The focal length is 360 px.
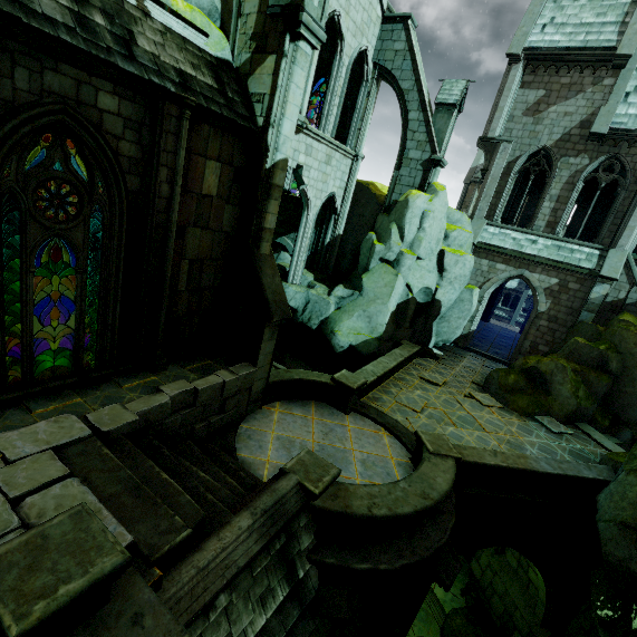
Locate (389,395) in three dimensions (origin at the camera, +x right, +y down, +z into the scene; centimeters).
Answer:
(272, 295, 1366)

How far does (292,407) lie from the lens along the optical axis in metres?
11.2

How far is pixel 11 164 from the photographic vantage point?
514 cm

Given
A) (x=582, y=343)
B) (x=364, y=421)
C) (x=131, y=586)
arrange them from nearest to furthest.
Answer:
1. (x=131, y=586)
2. (x=364, y=421)
3. (x=582, y=343)

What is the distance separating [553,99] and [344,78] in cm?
1139

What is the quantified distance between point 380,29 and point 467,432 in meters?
19.3

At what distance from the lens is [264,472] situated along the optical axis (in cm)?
825

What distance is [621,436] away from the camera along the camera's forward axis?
15504mm

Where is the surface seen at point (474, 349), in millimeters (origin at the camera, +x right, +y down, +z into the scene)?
(9580, 1934, 22220)

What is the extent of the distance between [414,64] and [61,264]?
17.9 m

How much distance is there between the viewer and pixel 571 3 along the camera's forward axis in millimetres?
19253

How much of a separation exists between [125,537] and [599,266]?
2260 cm

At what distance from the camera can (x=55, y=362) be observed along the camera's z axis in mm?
9285

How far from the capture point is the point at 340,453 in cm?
965

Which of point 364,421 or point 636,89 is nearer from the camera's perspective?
point 364,421

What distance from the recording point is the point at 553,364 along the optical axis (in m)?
15.6

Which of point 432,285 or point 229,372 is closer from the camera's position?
point 229,372

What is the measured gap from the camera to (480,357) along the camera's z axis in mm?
21573

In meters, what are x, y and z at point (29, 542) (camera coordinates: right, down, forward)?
(-2.71, 2.10, 3.22)

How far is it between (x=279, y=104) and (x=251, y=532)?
28.7ft

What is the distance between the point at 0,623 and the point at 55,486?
244cm

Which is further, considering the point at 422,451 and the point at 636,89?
the point at 636,89

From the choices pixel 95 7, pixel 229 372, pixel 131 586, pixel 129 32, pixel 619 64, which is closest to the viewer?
pixel 131 586
